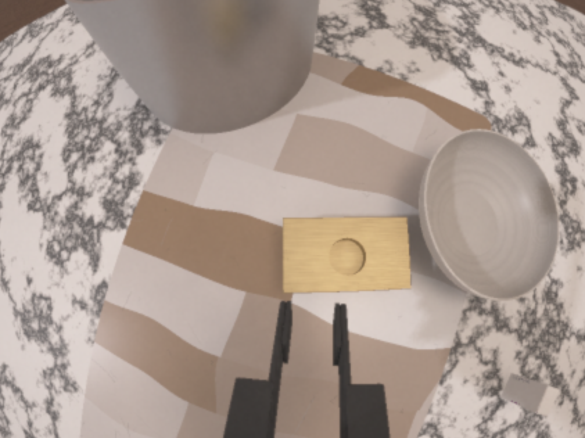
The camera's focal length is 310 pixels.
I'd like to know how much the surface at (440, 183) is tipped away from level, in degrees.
around 36°
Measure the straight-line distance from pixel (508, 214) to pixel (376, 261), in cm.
around 13.5 centimeters
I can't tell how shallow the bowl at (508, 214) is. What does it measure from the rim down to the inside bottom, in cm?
around 4.3 centimeters
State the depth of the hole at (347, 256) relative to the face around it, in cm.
around 0.9 centimeters
